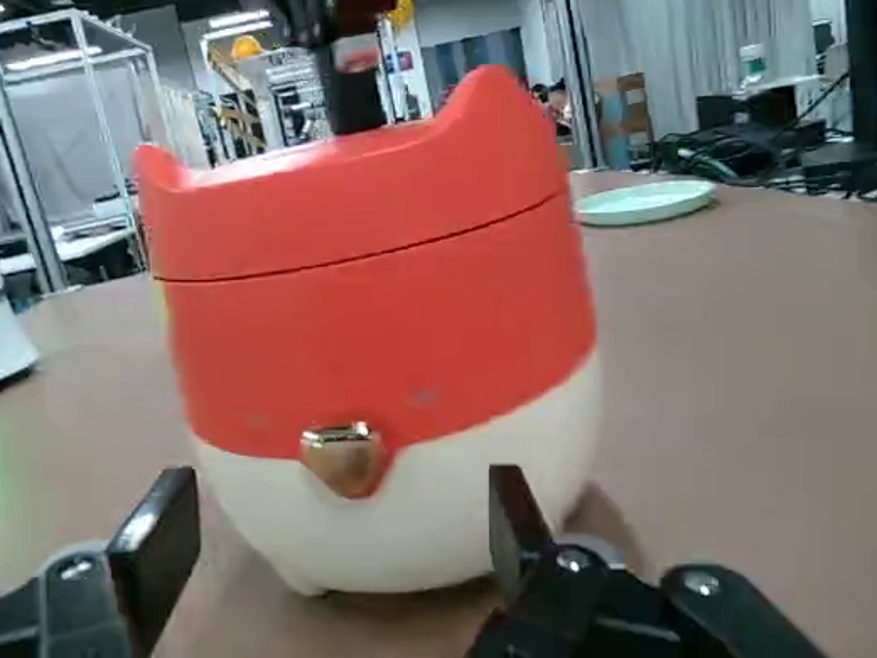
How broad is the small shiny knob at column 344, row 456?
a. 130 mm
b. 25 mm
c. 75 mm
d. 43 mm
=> b.
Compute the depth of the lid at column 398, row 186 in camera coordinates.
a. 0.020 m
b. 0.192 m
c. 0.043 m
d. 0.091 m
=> b.
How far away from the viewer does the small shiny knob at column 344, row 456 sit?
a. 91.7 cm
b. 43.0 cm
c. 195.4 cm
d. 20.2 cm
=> d.
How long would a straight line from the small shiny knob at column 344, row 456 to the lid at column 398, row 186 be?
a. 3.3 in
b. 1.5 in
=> a.
